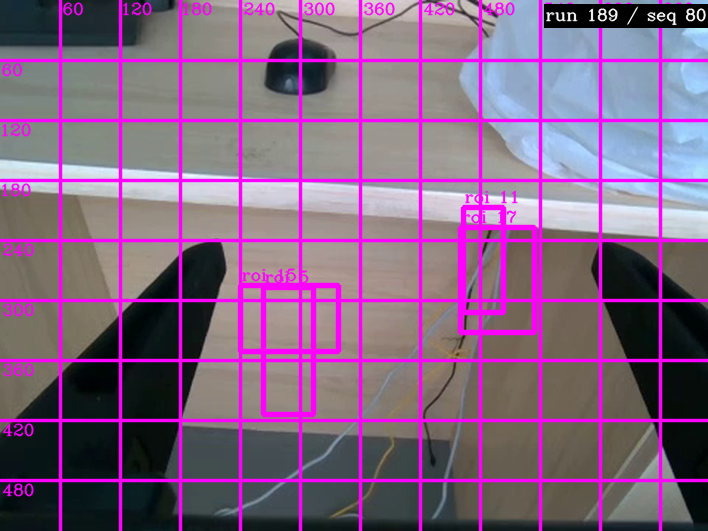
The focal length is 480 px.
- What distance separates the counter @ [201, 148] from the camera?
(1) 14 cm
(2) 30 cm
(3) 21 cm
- (2)
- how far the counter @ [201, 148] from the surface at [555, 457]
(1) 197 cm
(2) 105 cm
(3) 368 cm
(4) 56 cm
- (4)
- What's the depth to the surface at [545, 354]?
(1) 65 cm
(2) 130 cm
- (1)
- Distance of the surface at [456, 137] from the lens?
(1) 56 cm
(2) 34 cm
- (2)
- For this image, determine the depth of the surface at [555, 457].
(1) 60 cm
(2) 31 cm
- (1)
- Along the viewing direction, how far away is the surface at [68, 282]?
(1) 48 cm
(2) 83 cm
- (2)
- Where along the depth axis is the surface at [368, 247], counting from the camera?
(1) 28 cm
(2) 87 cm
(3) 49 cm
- (2)
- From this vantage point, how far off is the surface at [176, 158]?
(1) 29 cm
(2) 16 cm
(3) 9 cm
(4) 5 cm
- (1)
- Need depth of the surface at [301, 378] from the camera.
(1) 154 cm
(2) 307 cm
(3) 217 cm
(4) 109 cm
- (4)
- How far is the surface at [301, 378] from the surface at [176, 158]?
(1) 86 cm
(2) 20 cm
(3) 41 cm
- (1)
